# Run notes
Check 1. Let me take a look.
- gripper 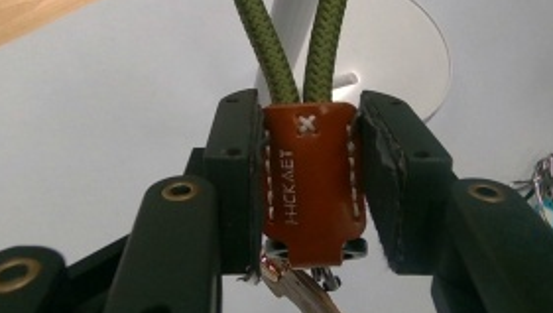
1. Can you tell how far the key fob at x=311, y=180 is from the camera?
97 mm.
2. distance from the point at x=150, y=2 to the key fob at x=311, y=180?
340 mm.
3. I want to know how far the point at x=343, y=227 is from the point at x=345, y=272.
238 mm.
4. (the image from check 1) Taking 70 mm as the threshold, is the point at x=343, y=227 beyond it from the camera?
Yes.
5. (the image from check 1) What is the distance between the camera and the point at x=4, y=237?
294 mm.
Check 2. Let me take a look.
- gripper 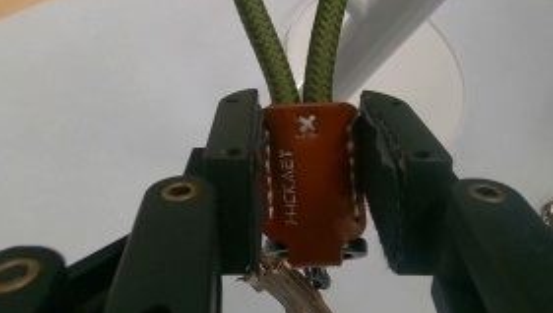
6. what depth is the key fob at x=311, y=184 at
98 mm.
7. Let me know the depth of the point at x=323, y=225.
100 mm.
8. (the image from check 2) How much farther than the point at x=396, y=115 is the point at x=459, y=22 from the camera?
324 mm.
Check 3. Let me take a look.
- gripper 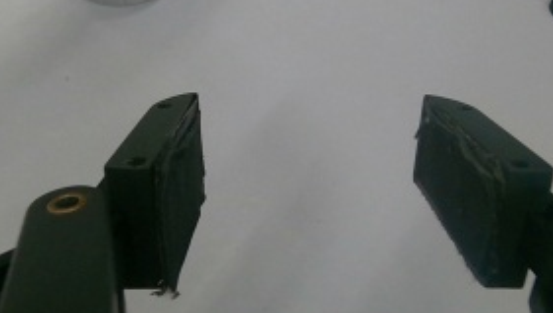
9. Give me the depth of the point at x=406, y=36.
214 mm.
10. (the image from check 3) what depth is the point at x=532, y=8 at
228 mm.
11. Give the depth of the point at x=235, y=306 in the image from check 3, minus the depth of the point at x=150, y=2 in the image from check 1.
-223 mm.
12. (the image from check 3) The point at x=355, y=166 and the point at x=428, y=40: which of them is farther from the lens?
The point at x=428, y=40.
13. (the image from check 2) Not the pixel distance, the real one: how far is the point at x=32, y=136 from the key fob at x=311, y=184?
242 mm.
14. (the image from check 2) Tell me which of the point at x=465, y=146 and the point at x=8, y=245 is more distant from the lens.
The point at x=465, y=146.
